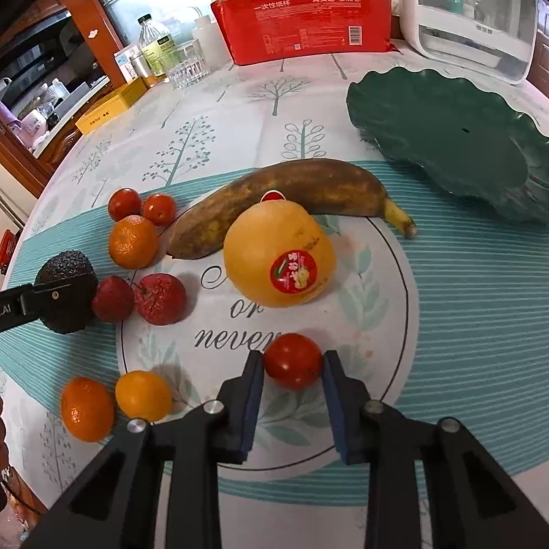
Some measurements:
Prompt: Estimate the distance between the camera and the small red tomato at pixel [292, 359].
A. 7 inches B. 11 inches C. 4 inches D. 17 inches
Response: C.

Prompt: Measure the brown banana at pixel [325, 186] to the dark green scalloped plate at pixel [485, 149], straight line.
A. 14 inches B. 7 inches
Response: B.

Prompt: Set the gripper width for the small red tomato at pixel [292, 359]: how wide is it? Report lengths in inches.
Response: 1 inch

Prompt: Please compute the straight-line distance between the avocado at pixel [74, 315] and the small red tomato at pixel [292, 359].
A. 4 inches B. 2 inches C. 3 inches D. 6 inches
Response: D.

